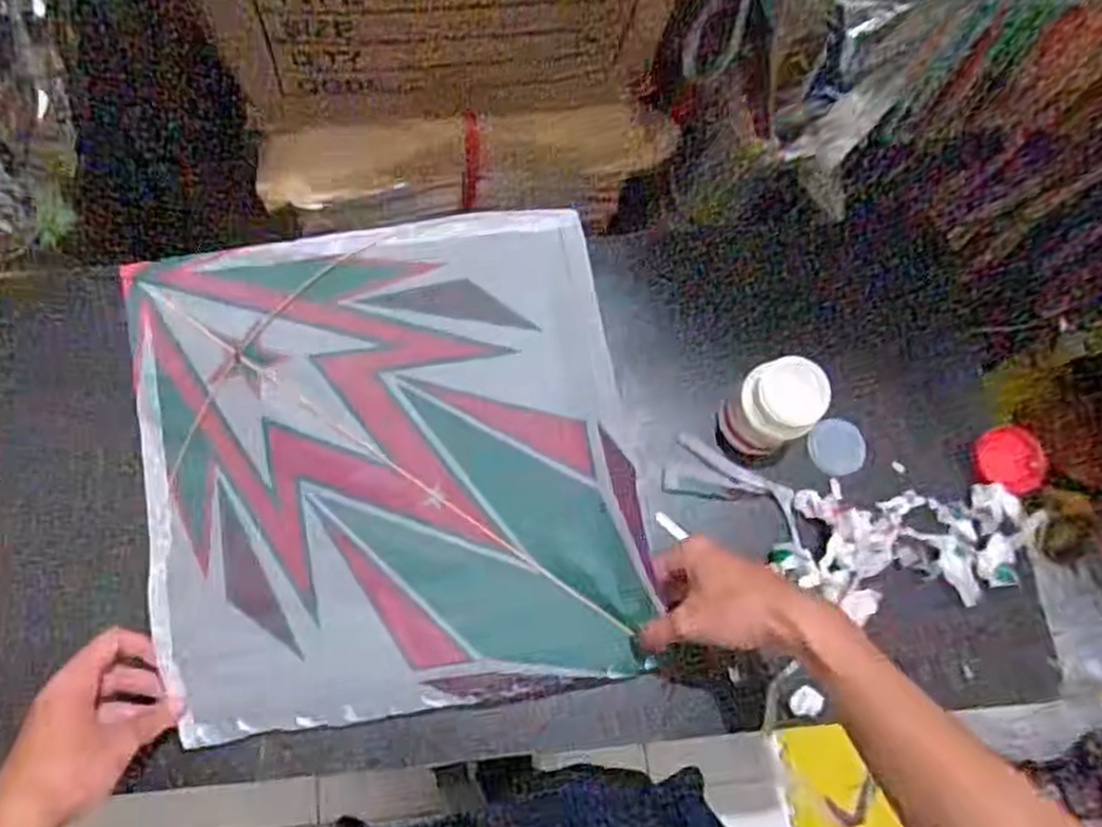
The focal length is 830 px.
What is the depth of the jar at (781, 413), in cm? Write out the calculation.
Opposite edges: (732, 449), (818, 364)
Real span ≈ 9.0 cm
Apparent span = √((818 - 732)² + (449 - 364)²) = 121 px
Distance from the camera = focal length · real span / apparent span = 830 · 9.0 / 121 = 61.7 cm
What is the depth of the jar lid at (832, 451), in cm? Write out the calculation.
Opposite edges: (806, 447), (866, 447)
Real span ≈ 4.7 cm
Apparent span = 866 - 806 = 60 px
Distance from the camera = focal length · real span / apparent span = 830 · 4.7 / 60 = 65.0 cm
